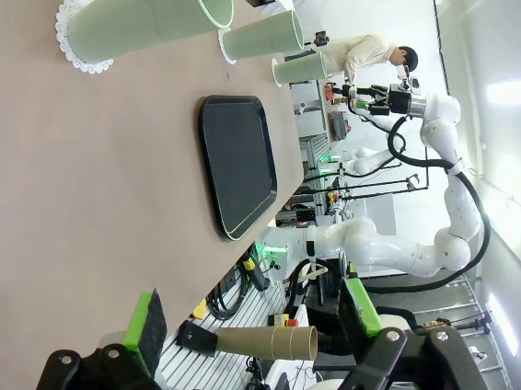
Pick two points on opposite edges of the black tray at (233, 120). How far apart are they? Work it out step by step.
True span: about 27.9 cm
Edge pixels: (227, 96), (251, 225)
Span in pixels = sqrt((251 - 227)^2 + (225 - 96)^2) = 131 px
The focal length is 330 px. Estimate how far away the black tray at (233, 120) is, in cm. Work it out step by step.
Depth = focal length * true span / span in pixels = 330 * 27.9 / 131 = 70.3 cm
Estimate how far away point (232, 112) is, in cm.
71.3
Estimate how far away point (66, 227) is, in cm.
27.1
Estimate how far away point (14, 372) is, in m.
0.179
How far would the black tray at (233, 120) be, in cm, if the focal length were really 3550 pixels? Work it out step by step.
Depth = focal length * true span / span in pixels = 3550 * 27.9 / 131 = 756.1 cm
